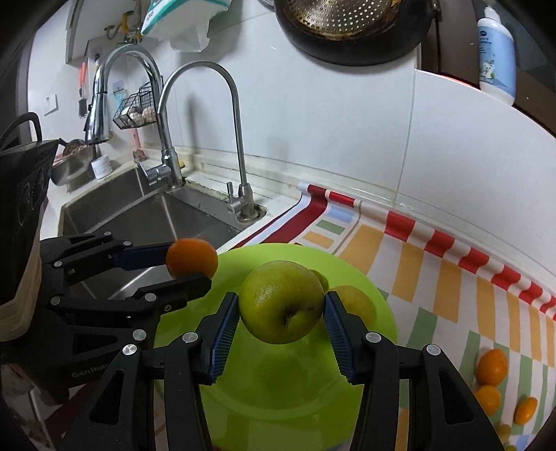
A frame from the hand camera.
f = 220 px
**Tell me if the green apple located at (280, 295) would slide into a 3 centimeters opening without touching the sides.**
no

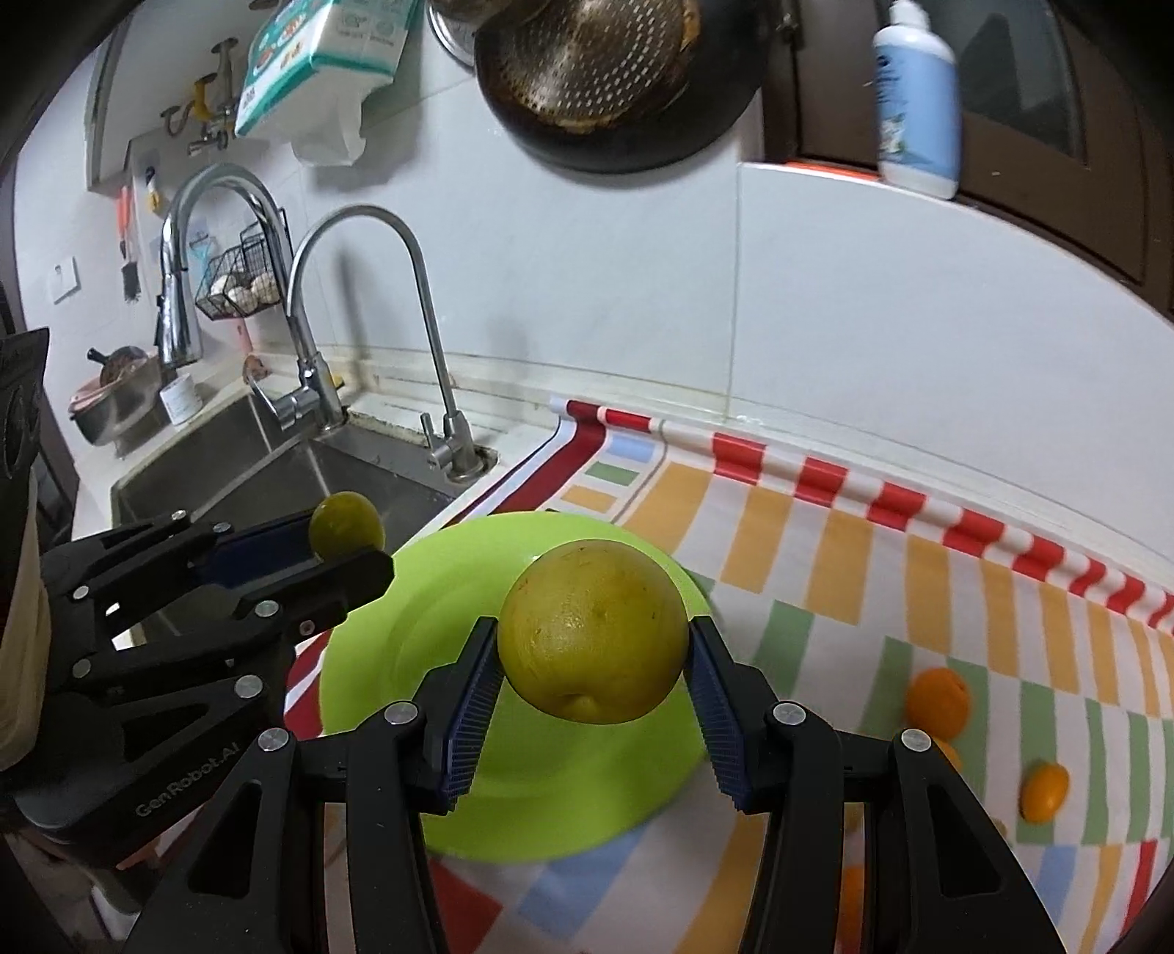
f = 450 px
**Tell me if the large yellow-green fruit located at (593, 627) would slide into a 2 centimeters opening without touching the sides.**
no

